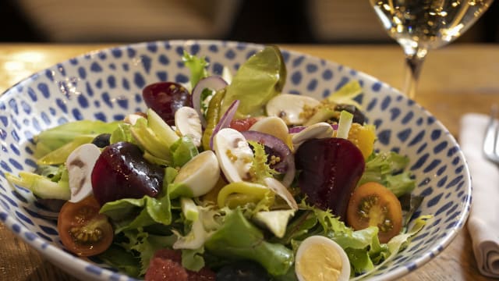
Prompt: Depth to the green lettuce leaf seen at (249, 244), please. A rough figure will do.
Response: 416 mm

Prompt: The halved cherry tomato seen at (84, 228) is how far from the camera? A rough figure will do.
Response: 434 mm

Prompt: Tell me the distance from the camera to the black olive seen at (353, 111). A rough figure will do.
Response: 521 mm

